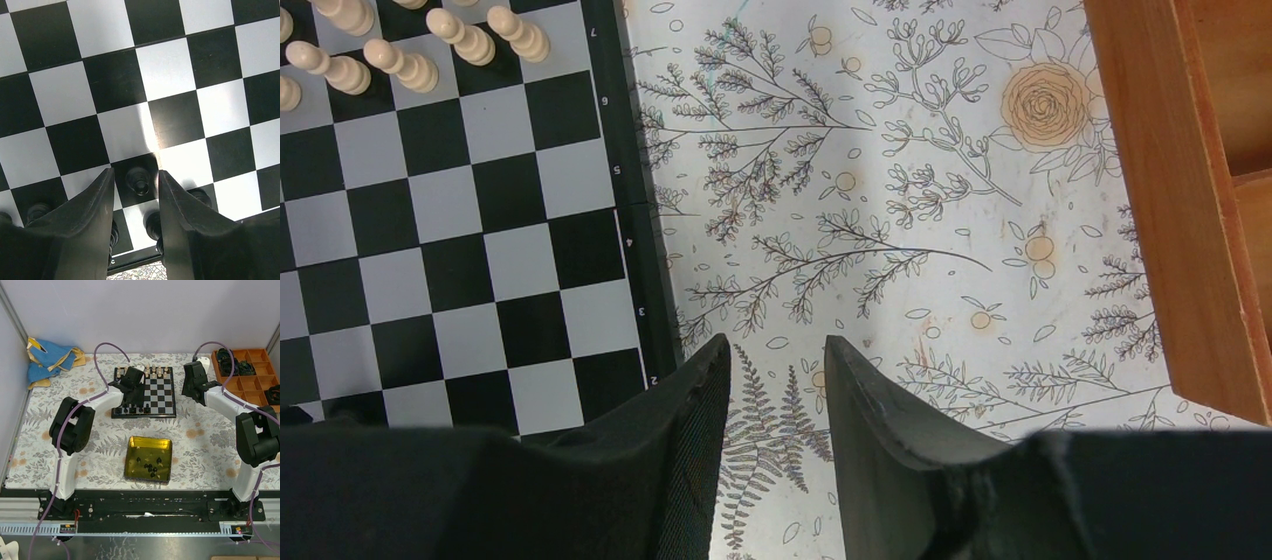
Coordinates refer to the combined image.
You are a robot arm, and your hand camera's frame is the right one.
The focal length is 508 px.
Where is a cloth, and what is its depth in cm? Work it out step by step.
Pixel: (890, 234)
Edges: (675, 289), (1129, 211)
Size in the image = √((1129 − 675)² + (289 − 211)²) = 461 px
True size ≈ 21.4 cm
Distance from the camera = focal length × true size / size in the image = 508 × 21.4 / 461 = 23.6 cm
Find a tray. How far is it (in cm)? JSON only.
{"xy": [1168, 211], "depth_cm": 20.4}
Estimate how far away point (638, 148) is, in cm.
23.1
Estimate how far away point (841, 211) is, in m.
0.238
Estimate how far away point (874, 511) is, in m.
0.073
